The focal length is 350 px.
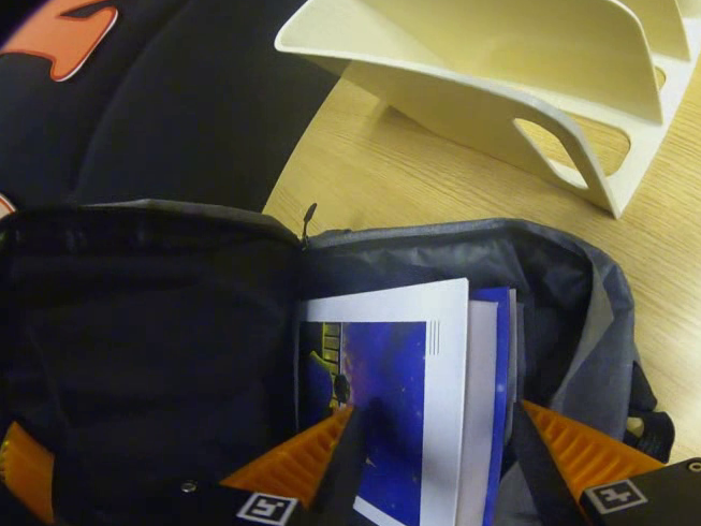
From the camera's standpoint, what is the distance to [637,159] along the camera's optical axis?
157 mm

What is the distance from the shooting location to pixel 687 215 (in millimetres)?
129

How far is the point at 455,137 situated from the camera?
0.876ft

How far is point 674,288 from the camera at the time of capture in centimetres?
13.2

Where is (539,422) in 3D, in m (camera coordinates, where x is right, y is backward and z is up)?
(0.069, -0.104, -0.071)

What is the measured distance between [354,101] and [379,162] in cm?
15.3

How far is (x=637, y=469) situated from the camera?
0.055 metres

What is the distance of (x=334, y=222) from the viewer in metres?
0.414

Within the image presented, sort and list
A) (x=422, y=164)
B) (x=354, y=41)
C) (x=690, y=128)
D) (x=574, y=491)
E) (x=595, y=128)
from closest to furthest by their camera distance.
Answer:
(x=574, y=491) < (x=690, y=128) < (x=595, y=128) < (x=354, y=41) < (x=422, y=164)

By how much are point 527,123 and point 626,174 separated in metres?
0.104

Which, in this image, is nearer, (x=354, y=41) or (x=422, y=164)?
(x=354, y=41)

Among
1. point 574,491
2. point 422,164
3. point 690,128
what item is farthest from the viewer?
point 422,164

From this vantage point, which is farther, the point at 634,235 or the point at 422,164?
the point at 422,164

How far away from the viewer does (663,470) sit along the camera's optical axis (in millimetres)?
44

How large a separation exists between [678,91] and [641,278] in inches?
6.37

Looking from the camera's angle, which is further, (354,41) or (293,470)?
(354,41)

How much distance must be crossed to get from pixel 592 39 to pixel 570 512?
0.240m

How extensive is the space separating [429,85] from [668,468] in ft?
0.638

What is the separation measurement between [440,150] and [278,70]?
31.8 cm

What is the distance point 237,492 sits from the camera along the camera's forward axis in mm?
71

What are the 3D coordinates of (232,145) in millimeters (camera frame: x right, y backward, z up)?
(-190, -482, 202)

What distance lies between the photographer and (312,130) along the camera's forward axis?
1.694 feet

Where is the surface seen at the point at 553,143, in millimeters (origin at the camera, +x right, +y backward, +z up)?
(152, -219, 110)
